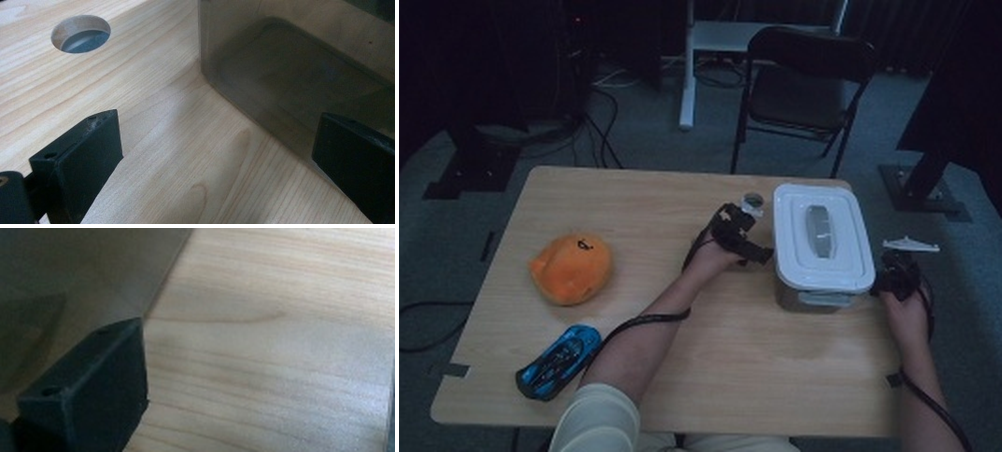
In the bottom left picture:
Operator: Need depth of the point at <383, 285> from the camera. Write numbers in words.
Robot: One hundred thirty-seven millimetres
Operator: What's the length of the vector from the point at <383, 285> to the point at <317, 304>? Write numbers in words.
Robot: Twenty-eight millimetres
Operator: The point at <210, 289> to the point at <184, 258>, how far? Write numbers in words.
Robot: Twenty millimetres
